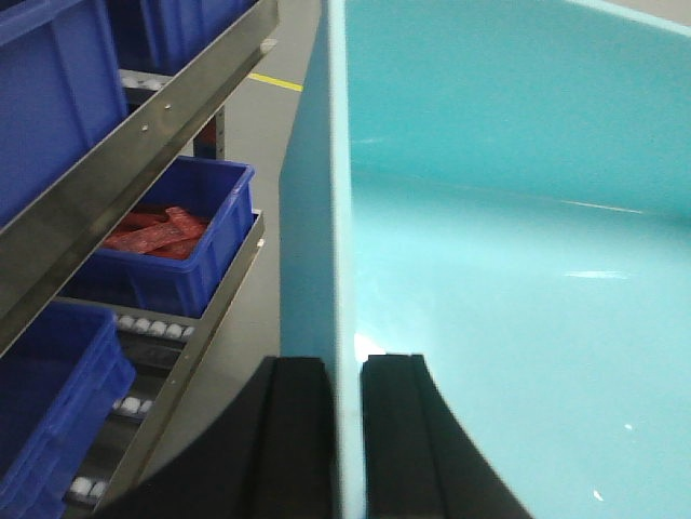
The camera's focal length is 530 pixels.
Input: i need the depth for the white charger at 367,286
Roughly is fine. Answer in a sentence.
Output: I don't see the white charger anywhere in the frame.
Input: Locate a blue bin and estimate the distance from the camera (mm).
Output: 519,271, 252 mm
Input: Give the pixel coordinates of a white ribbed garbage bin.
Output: No white ribbed garbage bin in view, so I can't say.
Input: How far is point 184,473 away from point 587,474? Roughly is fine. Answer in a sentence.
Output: That's roughly 211 mm.
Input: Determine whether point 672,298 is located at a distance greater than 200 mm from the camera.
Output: yes
